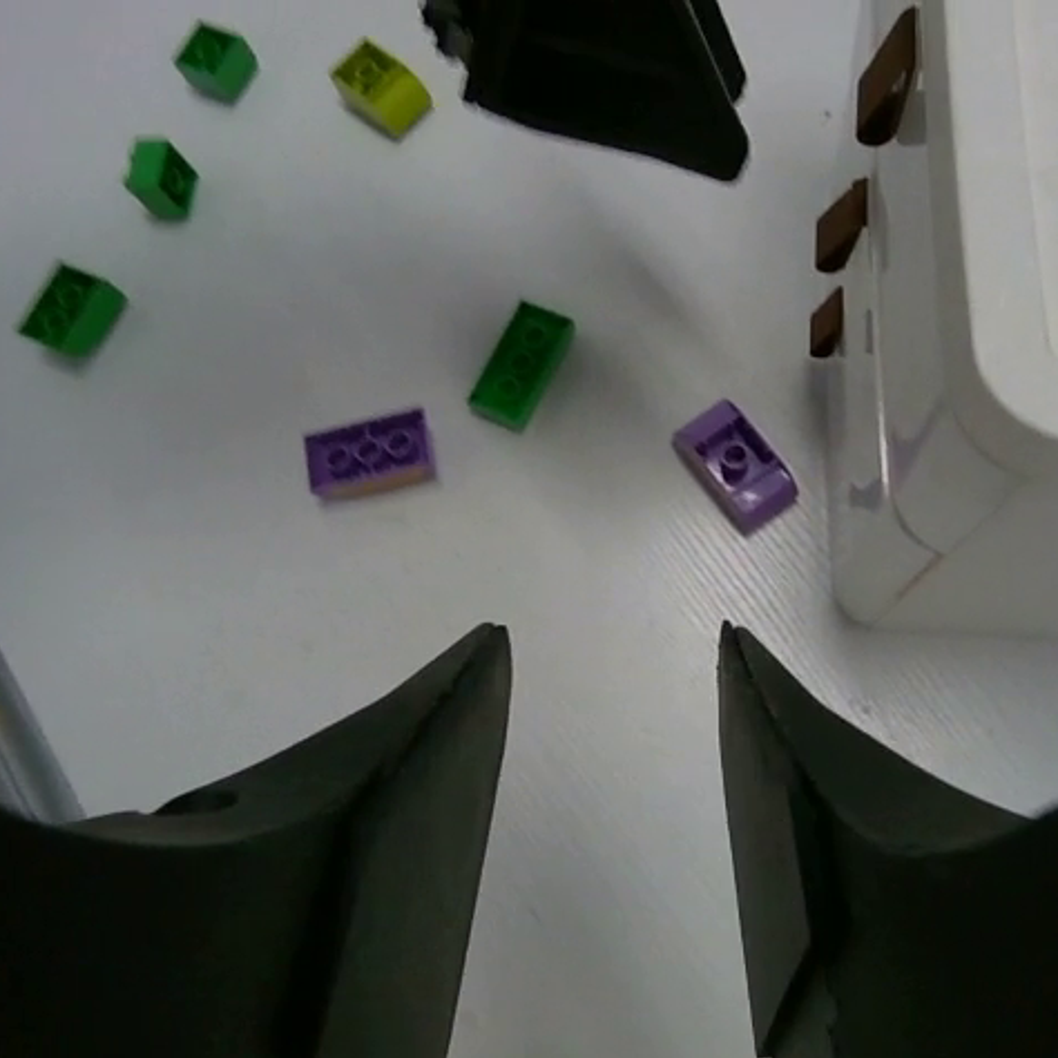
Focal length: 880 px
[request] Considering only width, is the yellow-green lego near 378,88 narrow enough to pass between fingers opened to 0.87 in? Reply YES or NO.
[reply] NO.
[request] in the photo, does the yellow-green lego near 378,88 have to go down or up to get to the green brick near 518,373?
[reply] Down.
